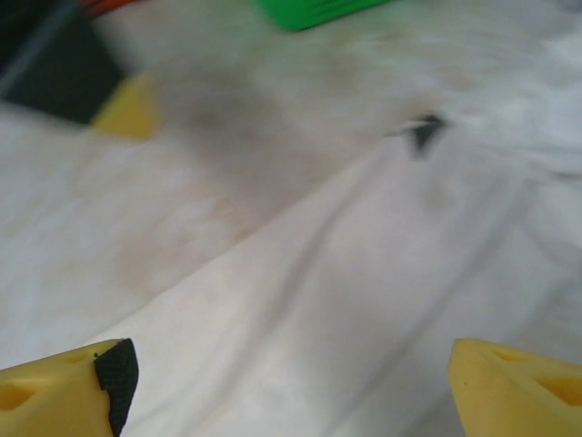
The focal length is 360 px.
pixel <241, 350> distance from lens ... 24 cm
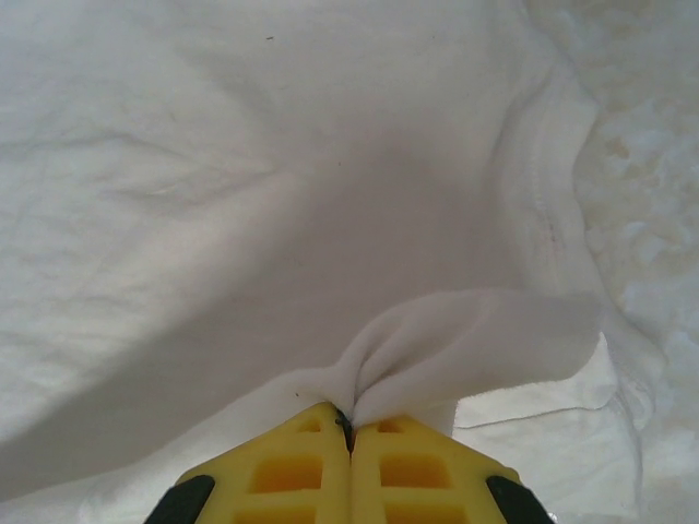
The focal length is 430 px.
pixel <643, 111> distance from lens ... 23 cm
